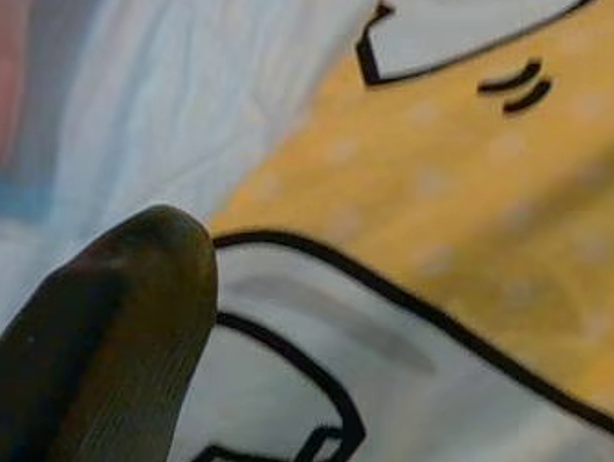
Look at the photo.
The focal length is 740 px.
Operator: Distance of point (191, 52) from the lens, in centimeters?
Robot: 32.8
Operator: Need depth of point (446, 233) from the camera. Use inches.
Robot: 9.2
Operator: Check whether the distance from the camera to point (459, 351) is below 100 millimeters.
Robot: No
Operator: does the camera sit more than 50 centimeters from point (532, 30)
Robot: No
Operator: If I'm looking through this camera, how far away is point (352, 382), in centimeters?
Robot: 24.3
